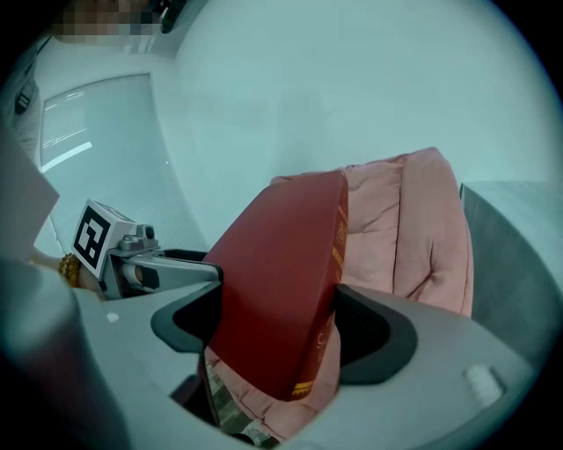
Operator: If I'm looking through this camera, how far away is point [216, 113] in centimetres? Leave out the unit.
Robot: 67.8
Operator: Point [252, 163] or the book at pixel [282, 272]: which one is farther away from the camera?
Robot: point [252, 163]
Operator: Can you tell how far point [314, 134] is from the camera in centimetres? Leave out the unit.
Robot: 47.8
